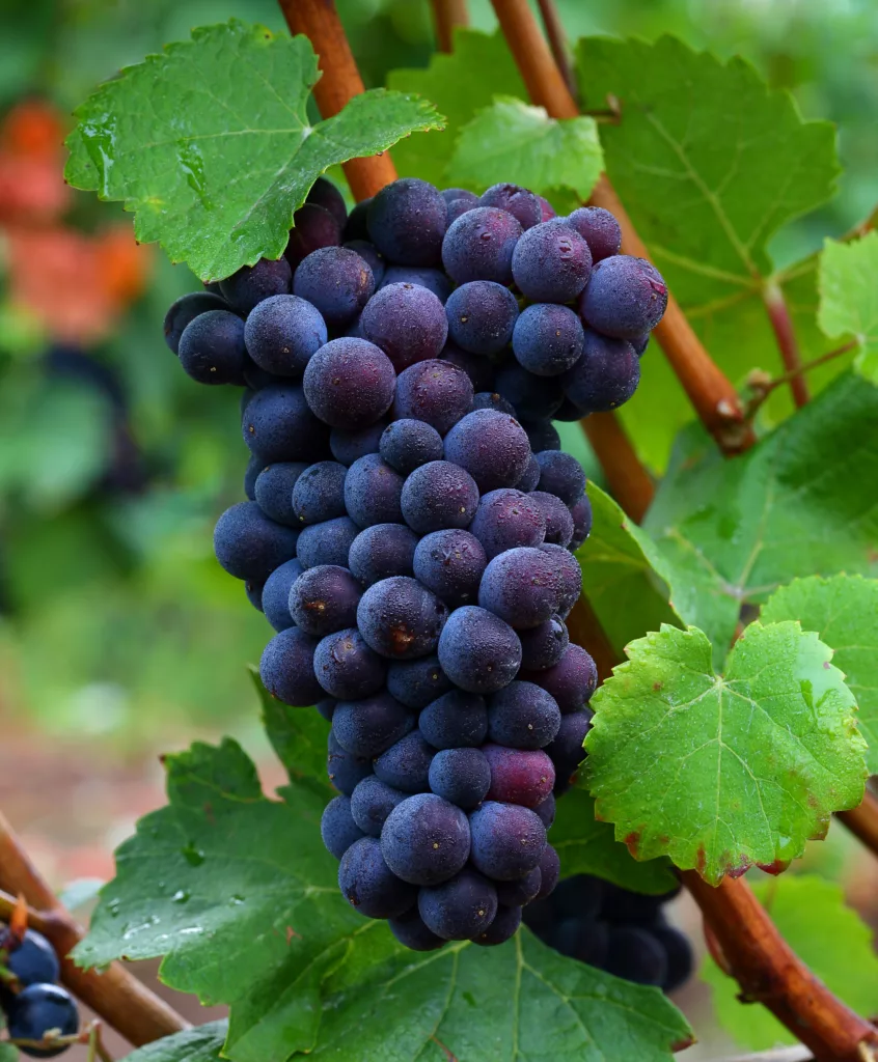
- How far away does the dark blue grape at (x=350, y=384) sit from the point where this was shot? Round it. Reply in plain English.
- It's roughly 27 cm from the lens.
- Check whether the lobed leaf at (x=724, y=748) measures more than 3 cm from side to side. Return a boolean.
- True
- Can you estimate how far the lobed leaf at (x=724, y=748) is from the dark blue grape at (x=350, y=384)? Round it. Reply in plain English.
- It's about 9 cm.
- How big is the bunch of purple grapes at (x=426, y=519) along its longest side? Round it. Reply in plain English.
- Roughly 12 cm.
